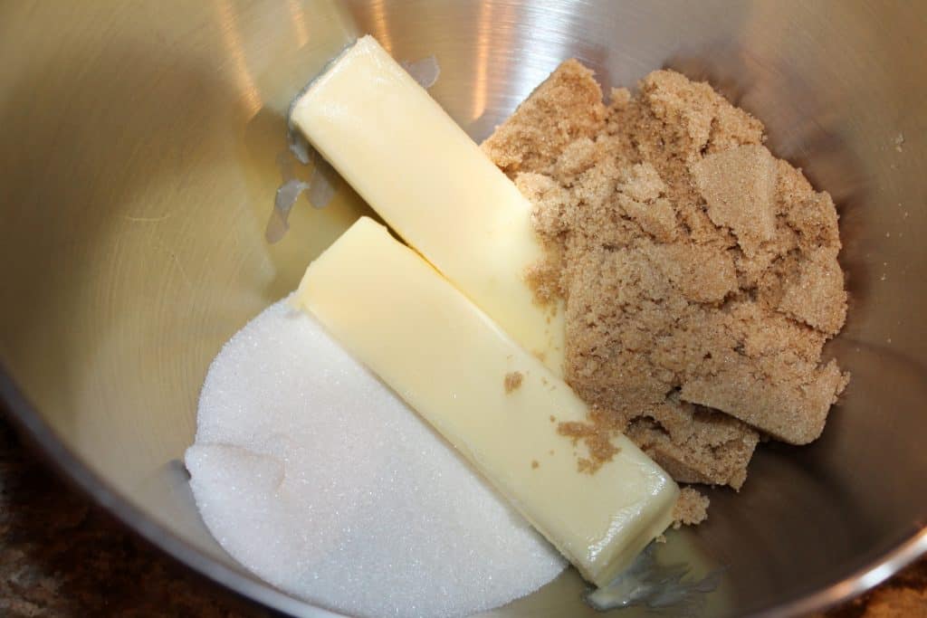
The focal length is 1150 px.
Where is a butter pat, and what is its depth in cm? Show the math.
Position in the image: (485, 398)
Opposite edges: (326, 251), (644, 546)
Size in the image = √((644 - 326)² + (546 - 251)²) = 434 px
Actual size ≈ 11.5 cm
Depth = focal length × actual size / size in the image = 1150 × 11.5 / 434 = 30.5 cm
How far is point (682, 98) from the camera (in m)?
0.326
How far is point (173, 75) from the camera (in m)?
0.310
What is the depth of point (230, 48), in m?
0.320
